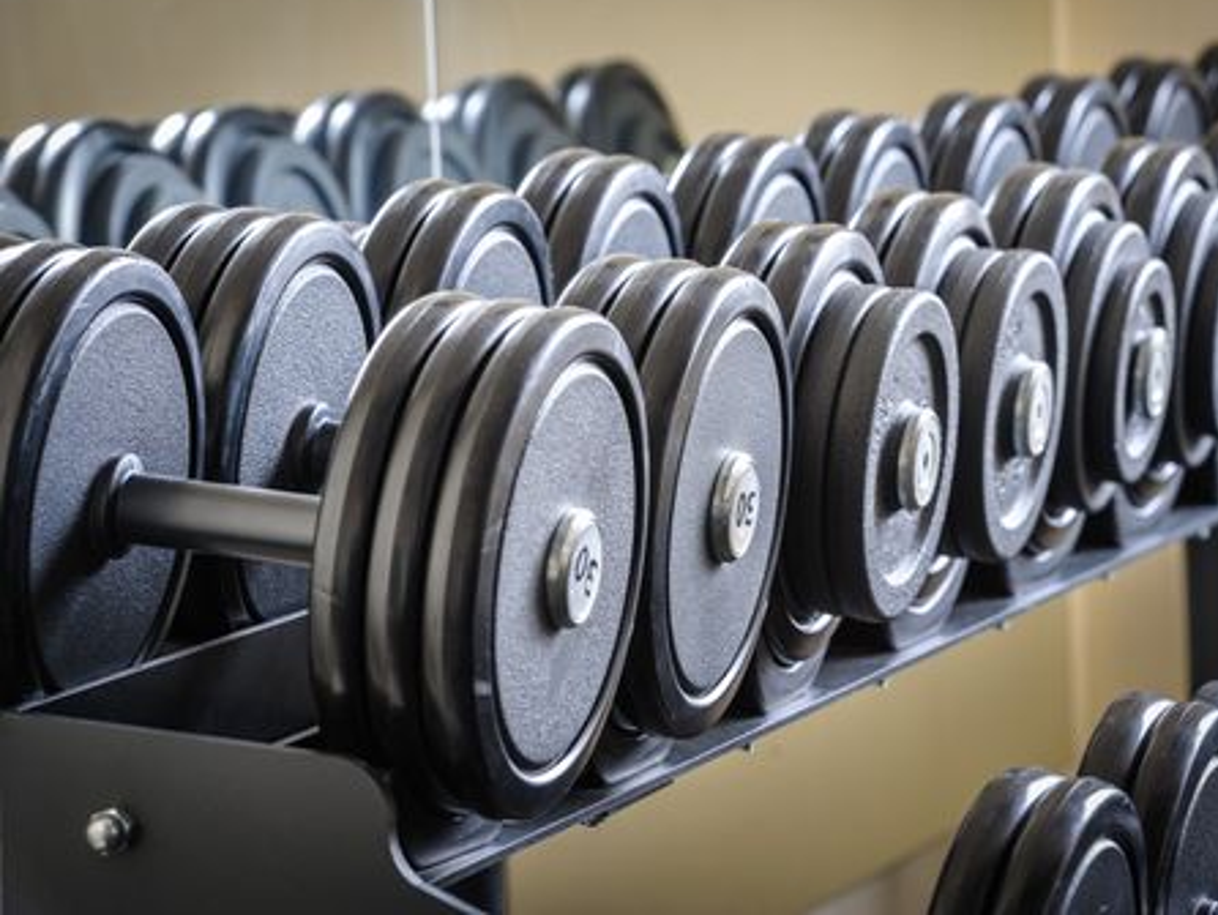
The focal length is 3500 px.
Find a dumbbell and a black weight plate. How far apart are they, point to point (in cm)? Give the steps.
Dumbbell: pixel (697, 490), depth ≈ 159.3 cm
Black weight plate: pixel (512, 566), depth ≈ 144.9 cm
Difference across the image ≈ 8.2 cm
Depth difference = 159.3 − 144.9 = 14.4 cm
Distance = √(difference across the image² + depth difference²) = √(8.2² + 14.4²) = 16.6 cm
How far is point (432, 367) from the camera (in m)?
1.457
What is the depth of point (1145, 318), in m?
1.969
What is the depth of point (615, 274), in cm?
162.9
